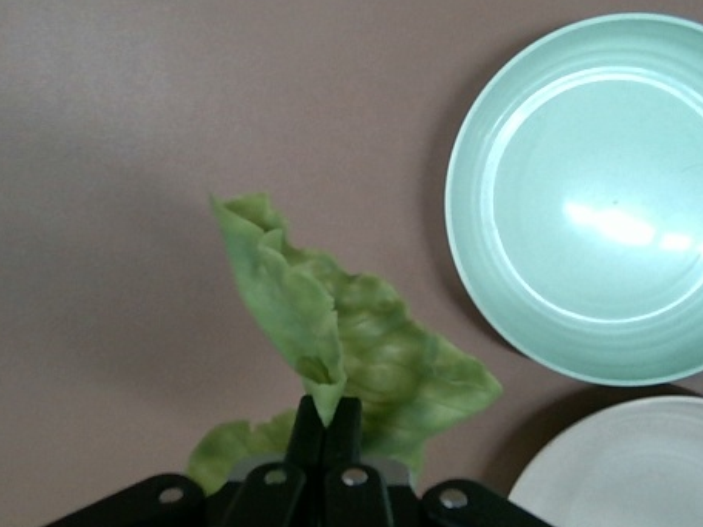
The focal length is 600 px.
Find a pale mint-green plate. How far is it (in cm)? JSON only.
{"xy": [634, 187], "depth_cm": 33.5}
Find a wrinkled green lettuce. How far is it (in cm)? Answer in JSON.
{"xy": [343, 328], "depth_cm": 16.0}
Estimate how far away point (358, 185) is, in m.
0.344
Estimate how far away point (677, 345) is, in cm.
32.8
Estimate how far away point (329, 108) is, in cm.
34.3
